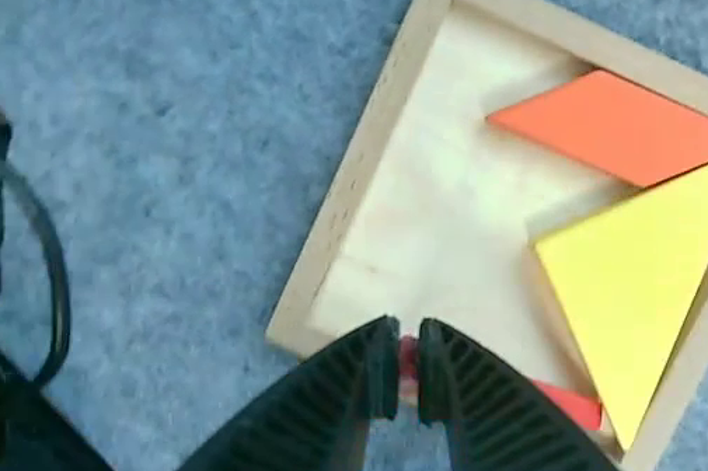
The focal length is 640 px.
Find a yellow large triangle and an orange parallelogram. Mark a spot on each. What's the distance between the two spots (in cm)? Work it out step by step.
Yellow large triangle: pixel (648, 268), depth ~ 19.1 cm
Orange parallelogram: pixel (620, 126), depth ~ 18.7 cm
Difference across the image ~ 4.3 cm
Depth difference = 19.1 - 18.7 = 0.4 cm
Distance = sqrt(difference across the image**2 + depth difference**2) = sqrt(4.3**2 + 0.4**2) = 4.3 cm
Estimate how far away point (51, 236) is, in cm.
18.8
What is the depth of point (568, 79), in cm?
19.0
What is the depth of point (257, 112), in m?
0.188
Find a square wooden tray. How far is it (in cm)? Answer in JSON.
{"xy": [358, 168], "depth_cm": 18.9}
